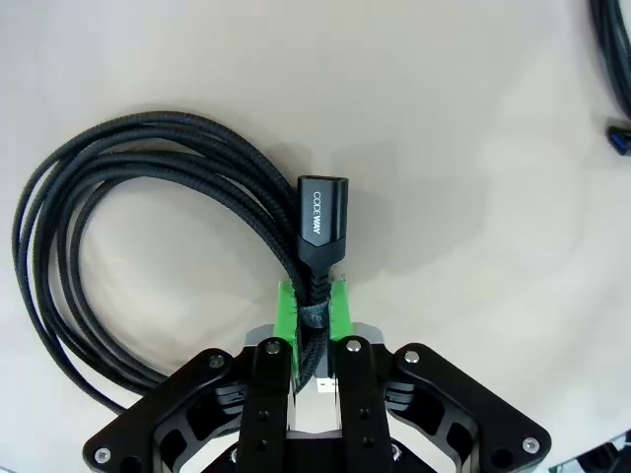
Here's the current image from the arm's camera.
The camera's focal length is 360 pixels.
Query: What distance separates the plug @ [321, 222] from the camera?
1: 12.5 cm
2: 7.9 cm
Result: 1
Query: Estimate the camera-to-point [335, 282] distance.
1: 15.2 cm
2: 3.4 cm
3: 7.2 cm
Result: 1
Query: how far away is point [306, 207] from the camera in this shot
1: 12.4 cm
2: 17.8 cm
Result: 1
